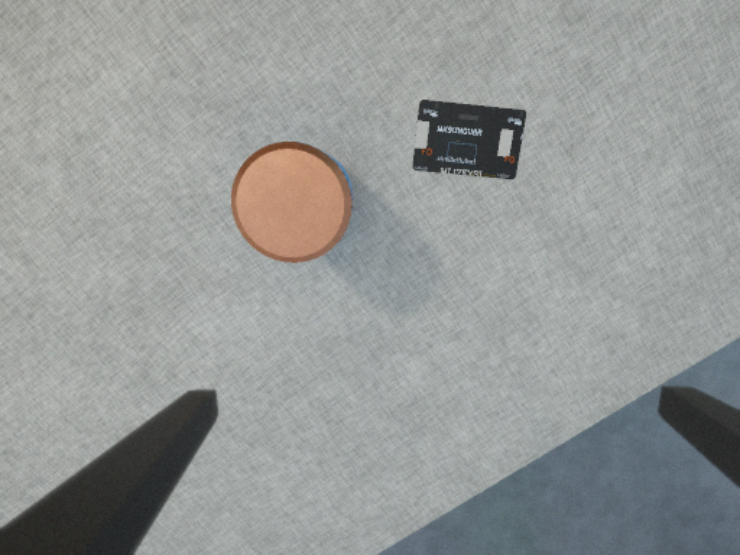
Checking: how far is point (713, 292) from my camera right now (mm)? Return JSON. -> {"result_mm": 385}
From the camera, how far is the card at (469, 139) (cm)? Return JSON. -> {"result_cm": 34.3}
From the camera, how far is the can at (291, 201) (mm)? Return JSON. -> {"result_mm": 231}
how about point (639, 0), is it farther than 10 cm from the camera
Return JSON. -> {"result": true}
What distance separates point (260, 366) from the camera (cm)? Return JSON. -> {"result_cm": 38.6}
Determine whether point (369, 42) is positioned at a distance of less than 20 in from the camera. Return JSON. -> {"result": true}
